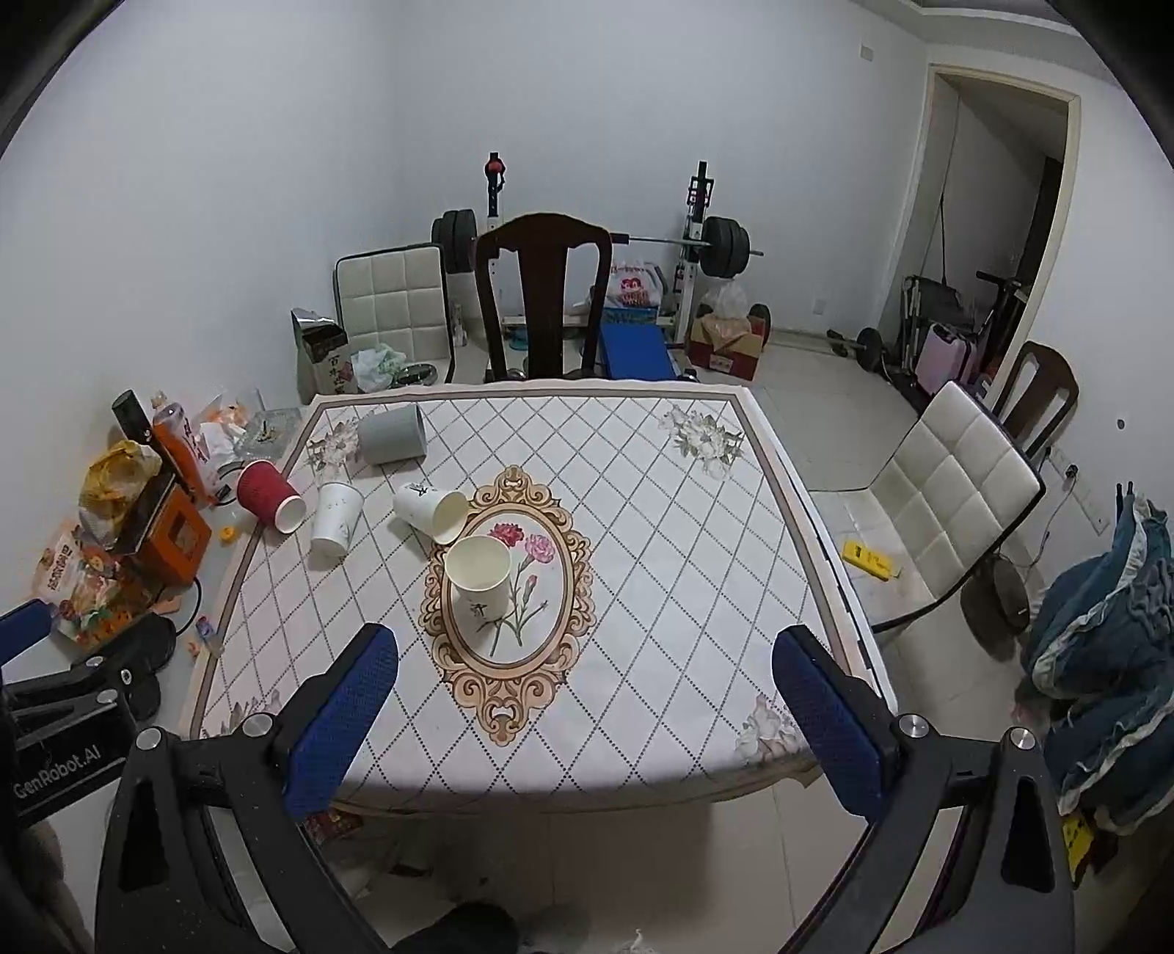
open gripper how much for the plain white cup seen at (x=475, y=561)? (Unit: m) 0.066 m wide.
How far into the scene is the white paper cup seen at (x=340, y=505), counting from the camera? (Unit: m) Around 0.553 m.
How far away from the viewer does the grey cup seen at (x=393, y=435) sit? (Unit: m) Looks like 0.646 m.
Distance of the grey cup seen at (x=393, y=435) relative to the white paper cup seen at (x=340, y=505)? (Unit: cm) Roughly 14.6 cm in a straight line.
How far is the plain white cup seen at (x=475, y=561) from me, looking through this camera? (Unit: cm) It's about 47.5 cm away.
